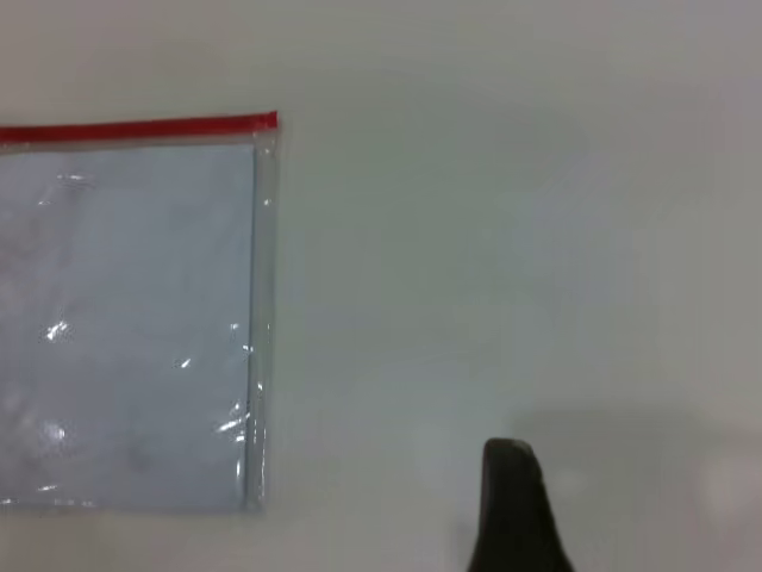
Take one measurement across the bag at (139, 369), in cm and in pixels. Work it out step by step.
Actual span ≈ 23.8 cm
Endpoints: (139, 122), (139, 510)
Apparent span = 510 - 122 = 388 px
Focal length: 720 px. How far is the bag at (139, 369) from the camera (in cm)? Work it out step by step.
Depth = focal length * actual span / apparent span = 720 * 23.8 / 388 = 44.2 cm
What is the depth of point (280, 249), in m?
0.439
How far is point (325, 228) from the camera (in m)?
0.438
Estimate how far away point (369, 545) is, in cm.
39.6
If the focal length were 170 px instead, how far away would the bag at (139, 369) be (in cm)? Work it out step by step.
Depth = focal length * actual span / apparent span = 170 * 23.8 / 388 = 10.4 cm
